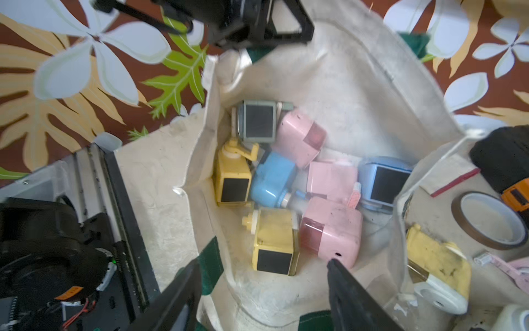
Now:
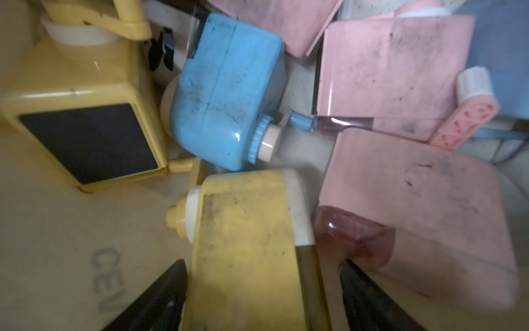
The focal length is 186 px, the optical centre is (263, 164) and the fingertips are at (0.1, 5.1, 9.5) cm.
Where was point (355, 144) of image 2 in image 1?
[316, 201]
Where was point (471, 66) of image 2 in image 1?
[356, 181]
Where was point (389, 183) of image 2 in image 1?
[325, 212]
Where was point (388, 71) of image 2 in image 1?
[331, 180]
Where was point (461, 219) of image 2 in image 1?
[345, 224]
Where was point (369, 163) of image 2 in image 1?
[320, 206]
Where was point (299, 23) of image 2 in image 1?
[301, 159]
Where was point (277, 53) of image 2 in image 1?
[293, 167]
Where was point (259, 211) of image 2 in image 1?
[281, 217]
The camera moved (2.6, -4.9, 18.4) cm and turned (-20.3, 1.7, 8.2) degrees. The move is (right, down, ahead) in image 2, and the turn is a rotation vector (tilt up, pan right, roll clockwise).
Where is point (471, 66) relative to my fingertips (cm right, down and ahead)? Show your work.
Match in image 1: (356, 181)
Lens distortion: small
Without the rotation = (356, 181) rotated by (20.3, -1.7, -8.2) degrees = (350, 101)
Shift in x = 350 - 471 = -121 px
Pixels from centre = 350 - 263 = 87 px
Depth = (focal length * move right - pixels from centre * move ahead) / shift = (186 * 2.6 - 87 * 18.4) / (-121) = (483.6 - 1600.8) / (-121) = -1117.2 / (-121) = 9.2 cm
Right of the camera ≈ 10.3 cm
Down from the camera ≈ -4.6 cm
From the fingertips = (right, down, depth) - fingertips = (10.3, -4.6, 9.2) - (0.1, 5.1, 9.5) = (10.2, -9.7, -0.3) cm
Between the fingers? no
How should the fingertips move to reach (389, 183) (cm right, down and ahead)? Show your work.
Match in image 1: (325, 212)
Lens distortion: small
Without the rotation = (325, 212) rotated by (20.3, -1.7, -8.2) degrees = (319, 136)
Shift in x = 319 - 389 = -70 px
Pixels from centre = 319 - 263 = 56 px
Depth = (focal length * move right - pixels from centre * move ahead) / shift = (186 * 2.6 - 56 * 18.4) / (-70) = (483.6 - 1030.4) / (-70) = -546.8 / (-70) = 7.8 cm
Right of the camera = (x - centre x) * depth / focal length = (389 - 263) * 7.8 / 186 = 5.3 cm
Down from the camera = (y - centre y) * depth / focal length = (183 - 164) * 7.8 / 186 = 0.8 cm
From the fingertips = (right, down, depth) - fingertips = (5.3, 0.8, 7.8) - (0.1, 5.1, 9.5) = (5.2, -4.3, -1.7) cm
Between the fingers? no
